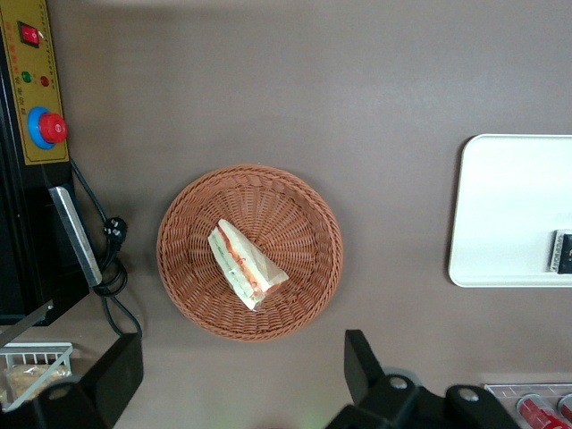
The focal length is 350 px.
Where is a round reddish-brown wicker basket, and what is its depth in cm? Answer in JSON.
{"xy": [304, 214], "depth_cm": 57.3}
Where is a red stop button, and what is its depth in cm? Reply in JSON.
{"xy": [46, 129], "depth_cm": 48.0}
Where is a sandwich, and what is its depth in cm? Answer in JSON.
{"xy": [246, 266], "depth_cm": 50.3}
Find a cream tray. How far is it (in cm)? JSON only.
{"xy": [508, 206], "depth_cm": 58.9}
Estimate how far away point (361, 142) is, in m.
0.566
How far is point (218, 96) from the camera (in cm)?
54.7
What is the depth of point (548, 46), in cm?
53.6
